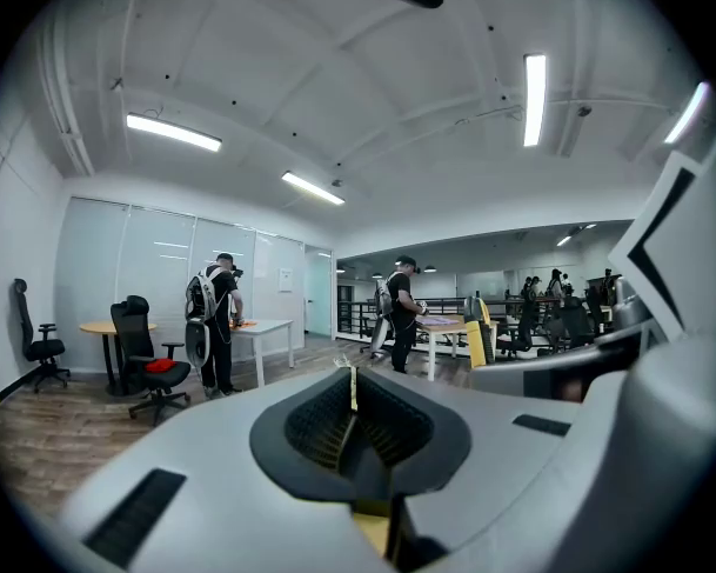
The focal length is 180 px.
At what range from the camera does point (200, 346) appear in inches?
48.73

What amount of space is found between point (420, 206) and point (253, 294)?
3467mm

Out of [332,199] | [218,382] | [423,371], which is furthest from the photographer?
[332,199]

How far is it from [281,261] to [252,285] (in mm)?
755

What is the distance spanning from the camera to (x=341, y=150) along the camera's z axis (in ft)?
8.495

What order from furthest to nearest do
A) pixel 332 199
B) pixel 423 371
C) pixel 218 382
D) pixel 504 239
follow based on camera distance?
pixel 504 239, pixel 332 199, pixel 423 371, pixel 218 382

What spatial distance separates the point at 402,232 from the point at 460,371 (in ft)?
8.693

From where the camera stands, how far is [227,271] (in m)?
1.473

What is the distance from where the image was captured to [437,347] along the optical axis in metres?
3.041

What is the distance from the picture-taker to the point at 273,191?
3.117 meters

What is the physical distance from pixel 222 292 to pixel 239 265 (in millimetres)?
1402

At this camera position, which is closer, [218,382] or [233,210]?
[218,382]

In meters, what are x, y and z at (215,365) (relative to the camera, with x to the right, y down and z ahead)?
(-1.387, 0.781, 1.377)

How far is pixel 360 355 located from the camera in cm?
299.9

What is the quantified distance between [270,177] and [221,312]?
2750 mm

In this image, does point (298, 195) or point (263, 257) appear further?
point (298, 195)

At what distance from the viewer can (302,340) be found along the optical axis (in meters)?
3.557

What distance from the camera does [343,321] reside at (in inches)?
195.02

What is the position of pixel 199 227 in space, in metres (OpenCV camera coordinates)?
(-2.403, -0.891, 2.073)

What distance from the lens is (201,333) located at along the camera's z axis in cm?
124.6

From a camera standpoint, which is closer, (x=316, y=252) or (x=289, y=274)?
(x=289, y=274)

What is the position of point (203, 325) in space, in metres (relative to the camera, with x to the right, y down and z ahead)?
(-1.336, 0.344, 1.236)

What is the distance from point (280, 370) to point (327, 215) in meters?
3.615
